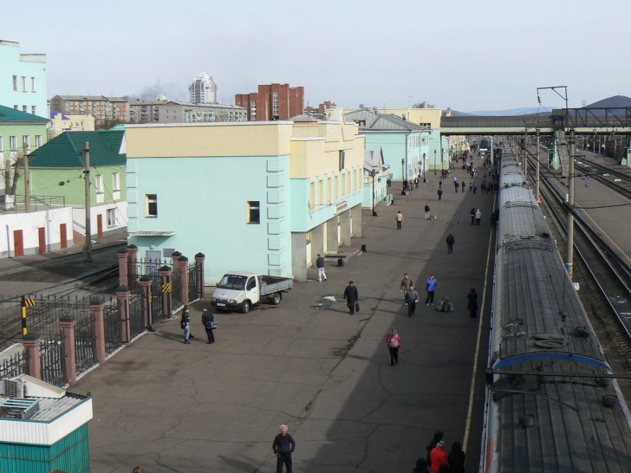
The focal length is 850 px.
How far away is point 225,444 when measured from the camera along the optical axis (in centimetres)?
1703

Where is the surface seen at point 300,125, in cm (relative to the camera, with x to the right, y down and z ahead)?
(-76, -552, 4192)

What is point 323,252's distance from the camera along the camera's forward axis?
4012 centimetres

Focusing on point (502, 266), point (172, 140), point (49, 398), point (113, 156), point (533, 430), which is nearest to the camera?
point (533, 430)

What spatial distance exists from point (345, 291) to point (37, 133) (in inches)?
1365

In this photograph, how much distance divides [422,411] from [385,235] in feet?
106

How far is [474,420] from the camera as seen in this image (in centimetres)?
1799

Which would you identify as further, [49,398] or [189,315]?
[189,315]

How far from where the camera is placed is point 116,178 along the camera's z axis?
5536 cm

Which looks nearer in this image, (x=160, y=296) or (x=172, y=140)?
(x=160, y=296)

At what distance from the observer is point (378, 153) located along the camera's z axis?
231 ft

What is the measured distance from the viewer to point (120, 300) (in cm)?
2503

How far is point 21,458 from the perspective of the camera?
477 inches

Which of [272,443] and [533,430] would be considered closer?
[533,430]

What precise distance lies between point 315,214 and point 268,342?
12.2m

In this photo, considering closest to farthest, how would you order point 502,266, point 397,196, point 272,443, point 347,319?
point 272,443
point 502,266
point 347,319
point 397,196

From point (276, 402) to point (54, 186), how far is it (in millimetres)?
36702

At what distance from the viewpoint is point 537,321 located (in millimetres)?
15487

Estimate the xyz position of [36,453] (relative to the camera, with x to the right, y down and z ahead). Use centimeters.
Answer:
(-402, 313, 1207)

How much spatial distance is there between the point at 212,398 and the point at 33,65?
56.3 m

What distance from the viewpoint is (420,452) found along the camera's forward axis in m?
16.4

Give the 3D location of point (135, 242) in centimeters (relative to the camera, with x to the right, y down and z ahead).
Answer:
(-739, 27, 3453)

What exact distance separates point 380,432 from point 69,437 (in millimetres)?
7156
